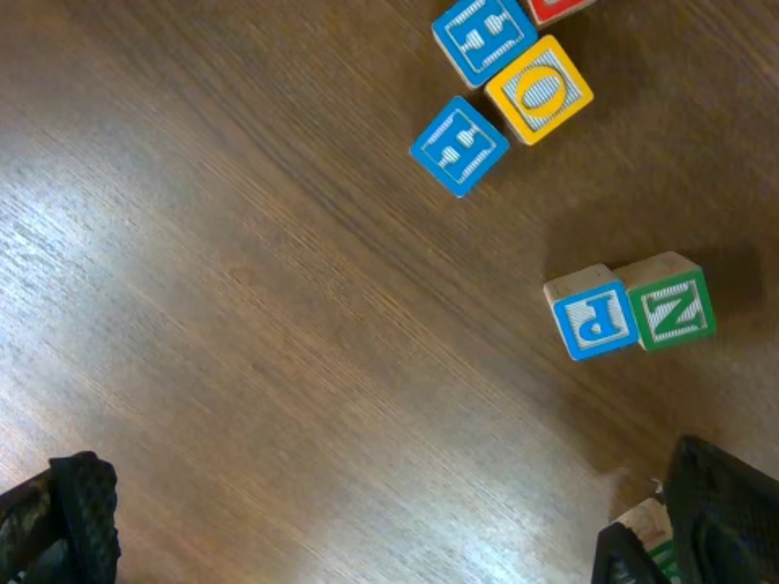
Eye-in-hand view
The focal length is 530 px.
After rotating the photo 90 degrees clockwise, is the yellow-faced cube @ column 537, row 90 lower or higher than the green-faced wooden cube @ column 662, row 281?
Higher.
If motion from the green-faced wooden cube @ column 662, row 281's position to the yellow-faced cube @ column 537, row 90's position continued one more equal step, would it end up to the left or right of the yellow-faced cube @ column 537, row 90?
Left.
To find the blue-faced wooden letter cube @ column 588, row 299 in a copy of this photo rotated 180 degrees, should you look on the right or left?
Left.
